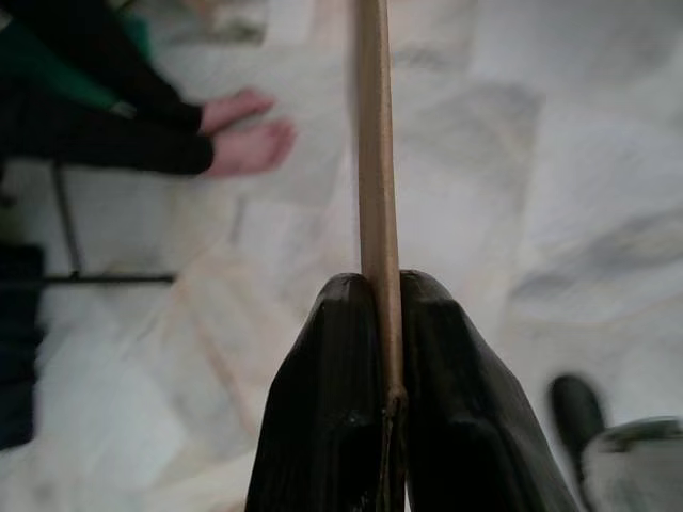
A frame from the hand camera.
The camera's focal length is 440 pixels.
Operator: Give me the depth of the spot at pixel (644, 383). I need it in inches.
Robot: 23.5
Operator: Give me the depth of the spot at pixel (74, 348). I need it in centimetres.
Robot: 97.1
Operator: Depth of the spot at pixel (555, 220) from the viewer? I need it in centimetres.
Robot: 66.7
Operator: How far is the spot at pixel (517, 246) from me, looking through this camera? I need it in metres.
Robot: 0.678
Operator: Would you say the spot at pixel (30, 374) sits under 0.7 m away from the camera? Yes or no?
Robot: no
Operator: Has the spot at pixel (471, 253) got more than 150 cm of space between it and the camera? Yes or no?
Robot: no
